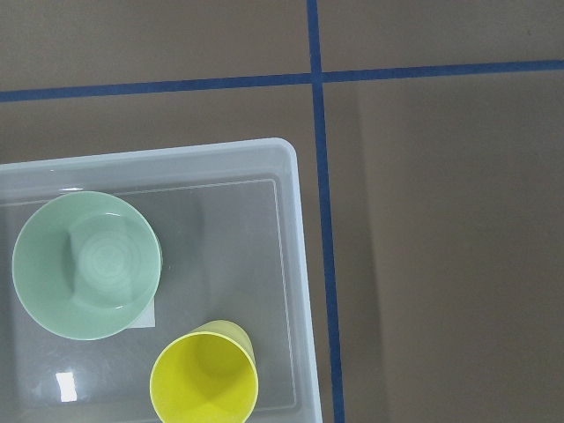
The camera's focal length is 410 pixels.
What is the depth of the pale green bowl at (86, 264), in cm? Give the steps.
Actual size ≈ 12.6 cm
Edge pixels: (33, 213), (138, 318)
Apparent size = √((138 − 33)² + (318 − 213)²) = 148 px
Depth = focal length × actual size / apparent size = 410 × 12.6 / 148 = 34.9 cm
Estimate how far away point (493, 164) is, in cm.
38.5
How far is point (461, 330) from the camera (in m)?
0.38
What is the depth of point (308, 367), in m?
0.28
